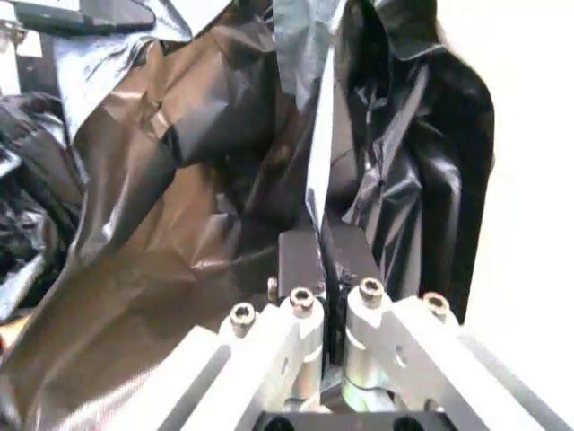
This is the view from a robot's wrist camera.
Q1. Calculate the distance from the spot at pixel column 495, row 285 to the spot at pixel column 32, row 65. Measure in cm. Format: JSON
A1. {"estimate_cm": 120.2}

Q2. From where this photo was taken, how far away is the spot at pixel column 32, row 65 in cm? Format: JSON
A2. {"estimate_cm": 86.9}

Q3. Pick the farther one: the spot at pixel column 25, row 176 or the spot at pixel column 495, row 285. Format: JSON
A3. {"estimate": "spot at pixel column 25, row 176"}

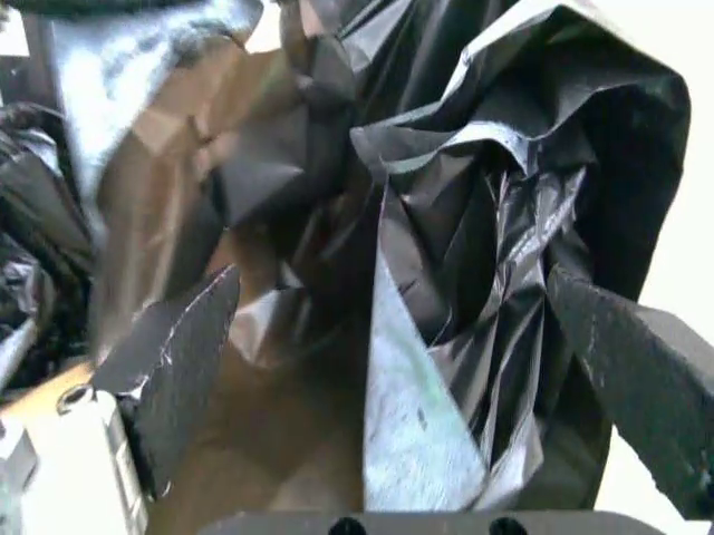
Q4. Calculate the distance from the spot at pixel column 52, row 252 to the spot at pixel column 19, row 245. Measure in cm. Format: JSON
A4. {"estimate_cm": 4.5}

Q5. From where this photo was taken, how far away is the spot at pixel column 47, row 291 in cm? Format: JSON
A5. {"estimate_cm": 62.5}

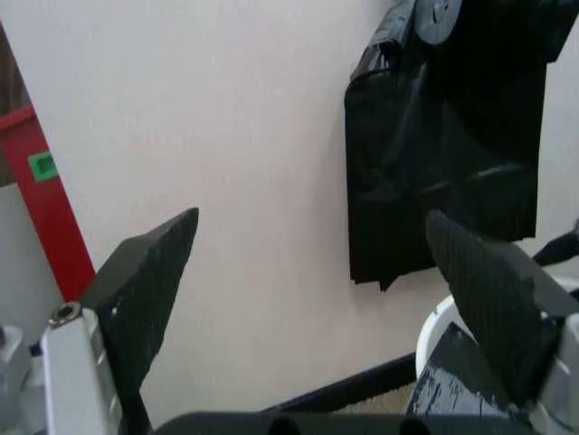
Q6. Calculate the distance from the spot at pixel column 542, row 194 to the spot at pixel column 441, row 123. Measure in cm. Format: JSON
A6. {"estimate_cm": 30.1}

Q7. From where this photo was taken, how far away is the spot at pixel column 553, row 338 in cm? Format: JSON
A7. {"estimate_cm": 7.2}

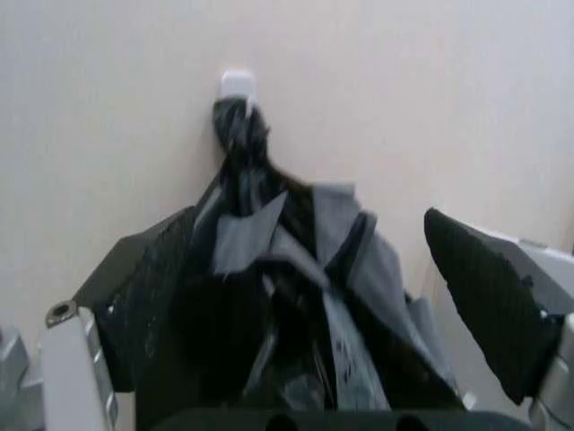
Q8. Calculate the distance from the spot at pixel column 536, row 229 to the spot at pixel column 91, row 198. Measure in cm. Format: JSON
A8. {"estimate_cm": 145.2}

Q9. From where this photo was taken, how far away is the spot at pixel column 536, row 229 in cm? Format: JSON
A9. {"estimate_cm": 113.9}

